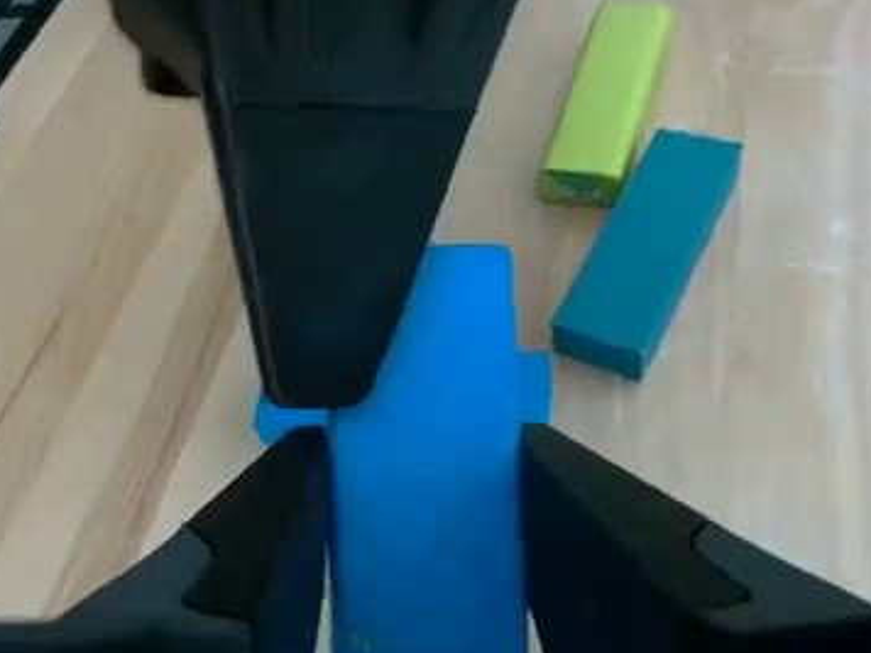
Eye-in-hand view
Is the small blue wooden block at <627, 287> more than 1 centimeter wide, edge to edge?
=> Yep
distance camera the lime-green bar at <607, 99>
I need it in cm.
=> ~24.1 centimeters
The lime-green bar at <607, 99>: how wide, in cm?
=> ~2.4 centimeters
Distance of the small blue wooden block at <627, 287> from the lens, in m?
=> ~0.201 meters
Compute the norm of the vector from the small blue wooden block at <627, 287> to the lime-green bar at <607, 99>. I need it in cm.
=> ~7.2 centimeters
